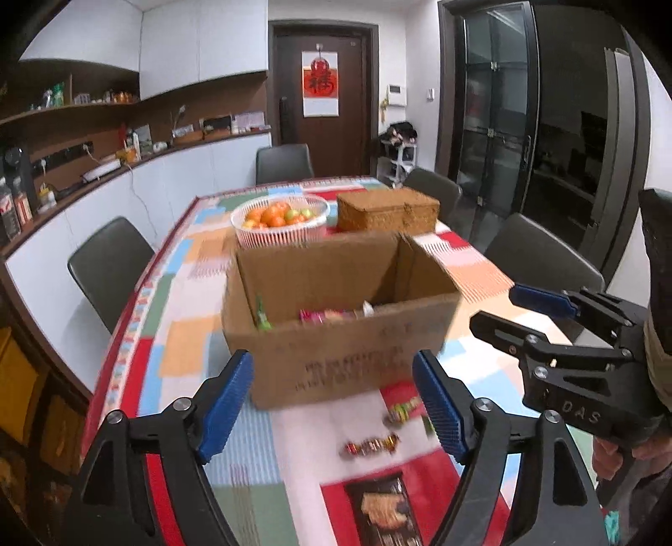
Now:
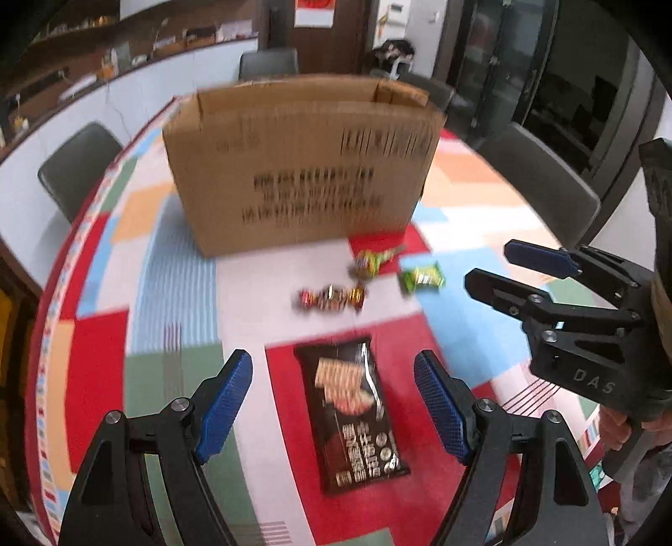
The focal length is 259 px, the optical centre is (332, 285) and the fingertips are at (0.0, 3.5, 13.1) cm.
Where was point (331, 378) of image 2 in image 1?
[374, 506]
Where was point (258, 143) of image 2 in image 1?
[309, 344]
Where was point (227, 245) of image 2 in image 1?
[279, 401]
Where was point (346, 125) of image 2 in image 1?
[382, 325]
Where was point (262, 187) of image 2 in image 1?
[312, 369]
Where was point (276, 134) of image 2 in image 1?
[324, 338]
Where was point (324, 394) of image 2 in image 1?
[368, 517]
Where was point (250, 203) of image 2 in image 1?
[302, 379]
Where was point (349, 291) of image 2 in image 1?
[384, 439]
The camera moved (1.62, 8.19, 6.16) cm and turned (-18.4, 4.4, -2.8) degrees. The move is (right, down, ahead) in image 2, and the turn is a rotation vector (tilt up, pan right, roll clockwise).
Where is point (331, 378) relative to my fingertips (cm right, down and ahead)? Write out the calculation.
Same point in image 1: (374, 506)
Lens distortion: too large to triangulate
Depth ≈ 18.5 cm
Right of the camera ≈ -0.1 cm
Down from the camera ≈ 6.9 cm
From the fingertips = (right, down, depth) − fingertips = (-0.1, 6.9, 18.5) − (0.0, 3.5, 13.1) = (-0.1, 3.4, 5.4) cm
Between the fingers? no
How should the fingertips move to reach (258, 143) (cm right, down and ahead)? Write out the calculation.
Same point in image 1: (309, 344)
Lens distortion: too large to triangulate
Depth ≈ 16.3 cm
Right of the camera ≈ -5.5 cm
Down from the camera ≈ -10.5 cm
From the fingertips = (right, down, depth) − fingertips = (-5.5, -10.5, 16.3) − (0.0, 3.5, 13.1) = (-5.5, -14.0, 3.2) cm
Between the fingers? no
